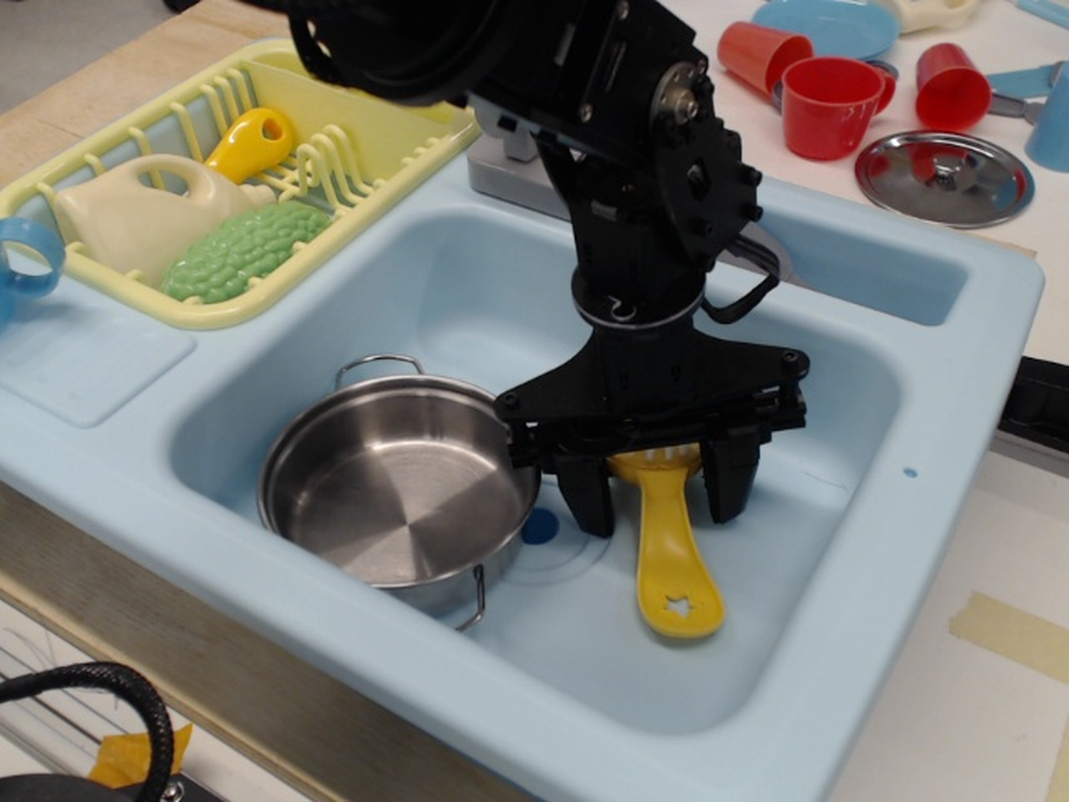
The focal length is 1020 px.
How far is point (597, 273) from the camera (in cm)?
29.2
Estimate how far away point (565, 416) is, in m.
0.33
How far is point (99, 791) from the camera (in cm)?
26.1
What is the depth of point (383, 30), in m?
0.17
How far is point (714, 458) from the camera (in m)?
0.37
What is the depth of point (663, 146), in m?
0.24
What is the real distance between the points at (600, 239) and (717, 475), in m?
0.12
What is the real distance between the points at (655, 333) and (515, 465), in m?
0.09
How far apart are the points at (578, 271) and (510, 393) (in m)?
0.05
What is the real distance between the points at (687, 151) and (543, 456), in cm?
13.3
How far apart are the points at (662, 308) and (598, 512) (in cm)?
9.8
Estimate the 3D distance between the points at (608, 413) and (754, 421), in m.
0.05
